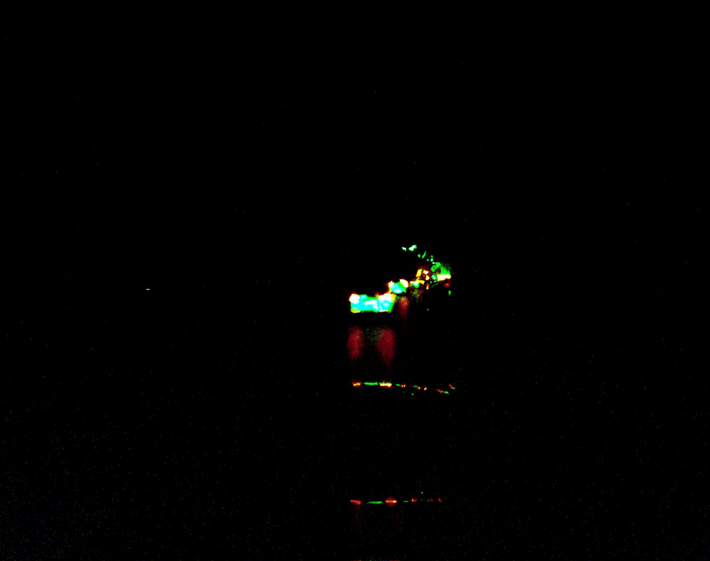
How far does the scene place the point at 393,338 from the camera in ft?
23.1

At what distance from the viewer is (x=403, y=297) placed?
24847 millimetres

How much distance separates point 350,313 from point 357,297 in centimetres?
63

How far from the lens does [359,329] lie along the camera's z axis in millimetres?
8189

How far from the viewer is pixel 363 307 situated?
9.88 metres

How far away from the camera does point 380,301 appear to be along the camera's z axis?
32.3 ft

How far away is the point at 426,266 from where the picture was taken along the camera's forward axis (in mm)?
59537

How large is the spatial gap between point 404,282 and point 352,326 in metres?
16.4

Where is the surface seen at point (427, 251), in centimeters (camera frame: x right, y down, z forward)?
(1519, -600, 5932)

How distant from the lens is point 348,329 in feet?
27.5

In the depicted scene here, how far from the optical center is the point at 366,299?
9861 mm

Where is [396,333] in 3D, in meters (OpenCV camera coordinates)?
(1.04, 1.56, 7.66)

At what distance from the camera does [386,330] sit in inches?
317

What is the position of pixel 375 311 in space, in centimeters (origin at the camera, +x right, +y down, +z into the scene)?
(58, 118, 975)
